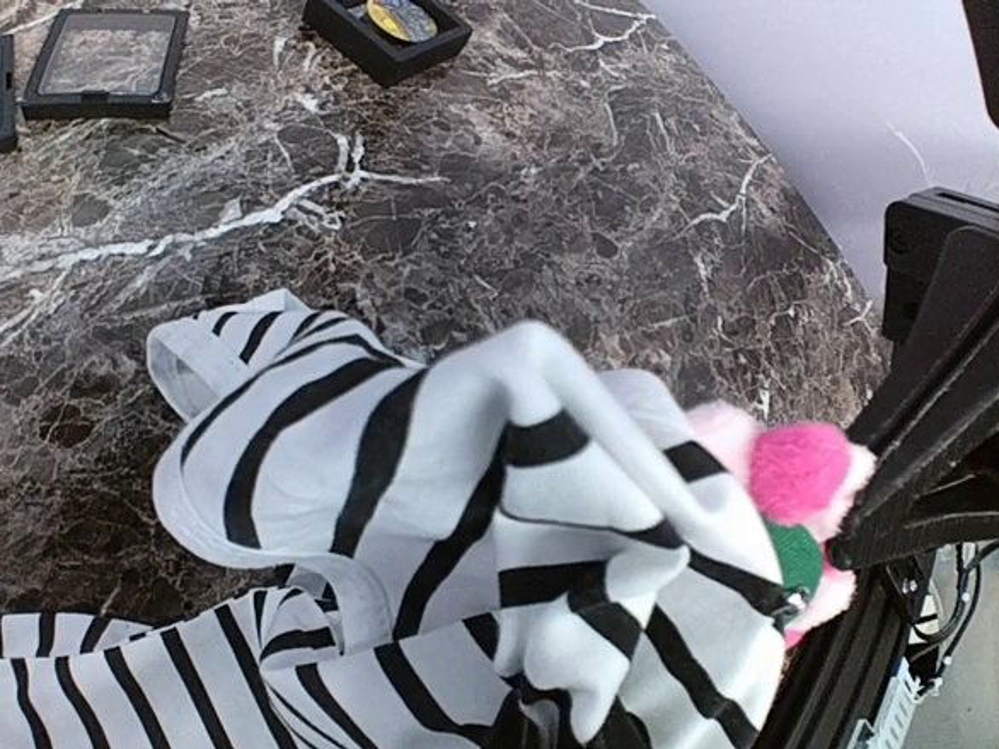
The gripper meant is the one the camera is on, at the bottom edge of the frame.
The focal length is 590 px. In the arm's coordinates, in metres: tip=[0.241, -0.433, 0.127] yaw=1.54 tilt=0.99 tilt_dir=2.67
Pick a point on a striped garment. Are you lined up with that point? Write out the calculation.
Striped garment: pixel (529, 615)
Spot straight below the gripper: (554, 714)
Offset right in the image ≈ -0.015 m
Offset up in the image ≈ 0.017 m
Image right, in the arm's axes = (cos(yaw), sin(yaw)) = (cos(1.54), sin(1.54)) = (0.031, 1.000)
Image up, in the arm's axes = (-sin(yaw), cos(yaw)) = (-1.000, 0.031)
Move = offset right × image right + offset up × image up = -0.015 × (0.031, 1.000) + 0.017 × (-1.000, 0.031) = (-0.017, -0.014) m
Target = tip + move = (0.241, -0.433) + (-0.017, -0.014) = (0.224, -0.447) m
Distance to move = √((-0.017)² + (-0.014)²) = 0.022 m
Lined up (within 0.02 m)? 0.022 ≥ 0.02, so no
